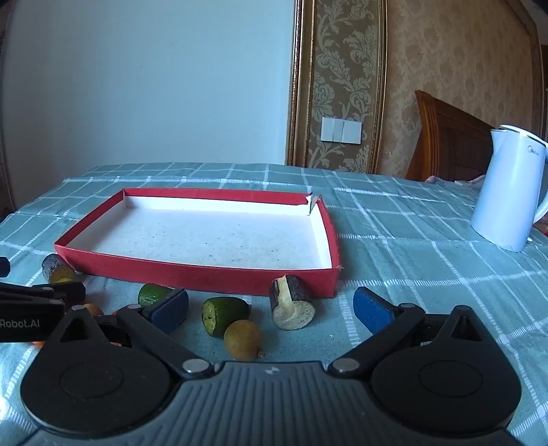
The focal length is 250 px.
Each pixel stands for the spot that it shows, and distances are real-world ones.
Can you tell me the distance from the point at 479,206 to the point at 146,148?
40.12 inches

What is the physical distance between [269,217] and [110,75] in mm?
841

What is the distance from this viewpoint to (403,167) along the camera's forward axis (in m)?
1.102

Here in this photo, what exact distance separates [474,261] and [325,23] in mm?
887

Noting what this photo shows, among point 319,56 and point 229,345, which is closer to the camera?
point 229,345

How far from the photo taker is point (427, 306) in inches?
8.75

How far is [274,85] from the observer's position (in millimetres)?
840

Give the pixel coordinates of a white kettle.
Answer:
[510, 191]

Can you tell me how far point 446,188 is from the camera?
2.199 ft

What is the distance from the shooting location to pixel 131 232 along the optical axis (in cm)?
31.5

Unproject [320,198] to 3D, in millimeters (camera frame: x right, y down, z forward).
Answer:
(73, -46, 378)

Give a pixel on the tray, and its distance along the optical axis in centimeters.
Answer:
(206, 274), 21.9 centimeters

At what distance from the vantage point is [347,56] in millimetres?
768

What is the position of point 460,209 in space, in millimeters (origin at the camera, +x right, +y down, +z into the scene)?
(470, -48, 508)

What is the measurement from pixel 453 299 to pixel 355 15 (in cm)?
101.9

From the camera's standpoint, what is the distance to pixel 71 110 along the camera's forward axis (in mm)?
672

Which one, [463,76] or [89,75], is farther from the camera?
[463,76]

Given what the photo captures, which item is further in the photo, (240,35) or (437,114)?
(437,114)

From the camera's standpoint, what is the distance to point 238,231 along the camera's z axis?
0.340 metres
